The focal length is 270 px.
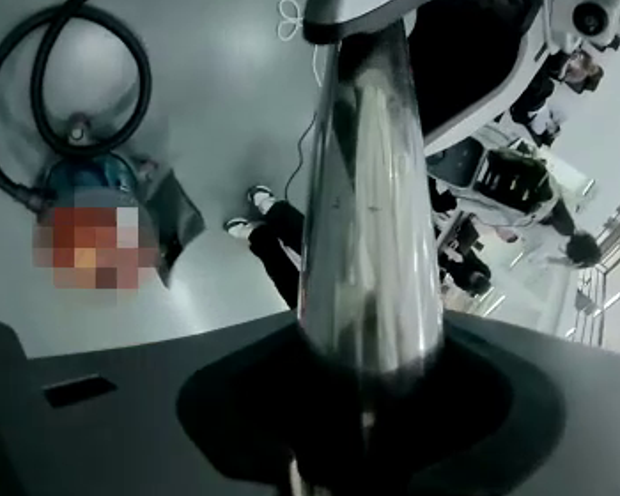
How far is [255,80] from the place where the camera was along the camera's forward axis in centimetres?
101.6

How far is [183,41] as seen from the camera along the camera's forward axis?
0.751 metres

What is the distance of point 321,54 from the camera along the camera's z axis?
104.4cm

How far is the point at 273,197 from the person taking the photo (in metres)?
1.634

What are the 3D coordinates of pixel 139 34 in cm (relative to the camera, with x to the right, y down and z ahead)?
(-61.1, -64.0, 66.4)

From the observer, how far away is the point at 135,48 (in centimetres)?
69.2

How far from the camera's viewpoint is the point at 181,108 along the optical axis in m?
0.956

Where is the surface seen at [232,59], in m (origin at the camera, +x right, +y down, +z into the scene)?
(-0.340, -0.708, 0.891)

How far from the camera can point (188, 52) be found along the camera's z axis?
2.600 feet

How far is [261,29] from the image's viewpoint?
83.6cm

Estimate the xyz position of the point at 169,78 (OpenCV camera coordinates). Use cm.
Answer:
(-55.1, -57.6, 83.7)

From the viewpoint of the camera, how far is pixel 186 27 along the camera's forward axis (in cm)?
71.5
